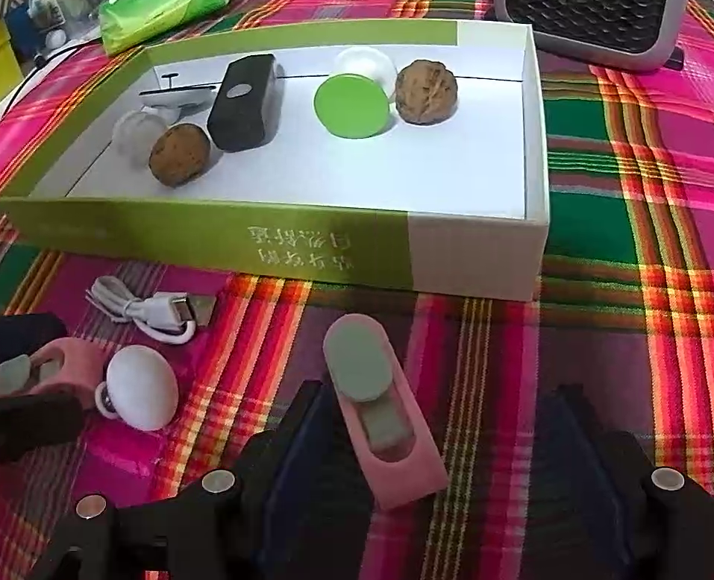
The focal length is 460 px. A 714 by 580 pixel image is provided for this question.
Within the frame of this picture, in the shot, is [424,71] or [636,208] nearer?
[636,208]

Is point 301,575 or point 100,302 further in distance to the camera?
point 100,302

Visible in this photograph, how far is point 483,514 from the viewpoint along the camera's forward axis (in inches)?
4.08

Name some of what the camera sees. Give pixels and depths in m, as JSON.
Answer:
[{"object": "shallow green-and-white box", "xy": [291, 237], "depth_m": 0.136}]

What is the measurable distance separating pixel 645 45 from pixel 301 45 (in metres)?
0.19

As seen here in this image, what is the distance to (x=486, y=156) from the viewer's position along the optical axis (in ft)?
0.59

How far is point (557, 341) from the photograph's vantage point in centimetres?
12.8

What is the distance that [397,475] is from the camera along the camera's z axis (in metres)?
0.10

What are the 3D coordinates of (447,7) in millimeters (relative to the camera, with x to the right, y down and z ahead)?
(62, -218, 301)

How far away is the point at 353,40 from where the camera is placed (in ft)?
0.72

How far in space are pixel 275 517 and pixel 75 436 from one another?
3.56 inches

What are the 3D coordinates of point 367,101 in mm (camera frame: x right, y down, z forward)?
(2, -79, 182)

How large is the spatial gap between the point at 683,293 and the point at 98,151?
0.30 meters

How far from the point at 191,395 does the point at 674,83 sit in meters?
0.30

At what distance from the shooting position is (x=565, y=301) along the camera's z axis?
0.14 meters

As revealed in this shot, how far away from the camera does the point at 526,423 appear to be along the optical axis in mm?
116

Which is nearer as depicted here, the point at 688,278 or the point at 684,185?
the point at 688,278

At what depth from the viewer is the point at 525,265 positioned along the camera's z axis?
0.12 meters
